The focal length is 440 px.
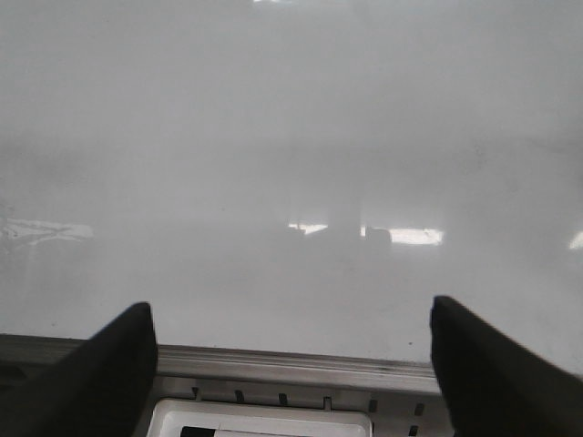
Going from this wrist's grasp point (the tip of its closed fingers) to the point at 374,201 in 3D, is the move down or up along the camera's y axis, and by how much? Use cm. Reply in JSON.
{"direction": "up", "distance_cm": 3.6}

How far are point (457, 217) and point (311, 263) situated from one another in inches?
3.76

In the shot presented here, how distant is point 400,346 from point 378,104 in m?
0.153

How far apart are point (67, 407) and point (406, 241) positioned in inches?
9.25

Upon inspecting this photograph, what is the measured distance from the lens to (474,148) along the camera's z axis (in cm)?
27.4

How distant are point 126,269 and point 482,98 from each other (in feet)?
0.828

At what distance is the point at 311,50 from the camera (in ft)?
0.929

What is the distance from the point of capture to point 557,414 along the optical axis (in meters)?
0.065

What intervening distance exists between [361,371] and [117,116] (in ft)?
0.753

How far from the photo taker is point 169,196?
0.295 meters

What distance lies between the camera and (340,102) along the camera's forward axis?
0.926ft

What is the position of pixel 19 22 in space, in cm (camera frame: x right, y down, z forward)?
(-18.7, -12.7, 30.4)

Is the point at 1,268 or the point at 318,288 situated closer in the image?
the point at 318,288

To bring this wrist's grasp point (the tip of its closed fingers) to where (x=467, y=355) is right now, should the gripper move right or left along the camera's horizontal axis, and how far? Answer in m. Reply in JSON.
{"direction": "right", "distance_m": 0.034}

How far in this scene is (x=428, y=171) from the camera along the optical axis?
277 mm

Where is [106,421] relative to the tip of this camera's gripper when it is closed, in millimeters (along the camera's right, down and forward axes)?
(-35, 7, -35)

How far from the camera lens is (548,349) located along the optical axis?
10.71 inches

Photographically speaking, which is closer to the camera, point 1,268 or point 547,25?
point 547,25

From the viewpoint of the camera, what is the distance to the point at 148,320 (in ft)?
0.333

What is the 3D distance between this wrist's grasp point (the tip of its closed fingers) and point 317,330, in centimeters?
17.6

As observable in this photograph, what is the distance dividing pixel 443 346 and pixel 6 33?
342 millimetres

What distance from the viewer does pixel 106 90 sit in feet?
0.980

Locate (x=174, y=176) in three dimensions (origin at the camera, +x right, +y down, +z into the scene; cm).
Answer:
(-8.0, -2.2, 29.5)

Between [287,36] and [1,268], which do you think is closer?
[287,36]

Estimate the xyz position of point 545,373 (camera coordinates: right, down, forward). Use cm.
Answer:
(4.3, 2.8, 7.8)
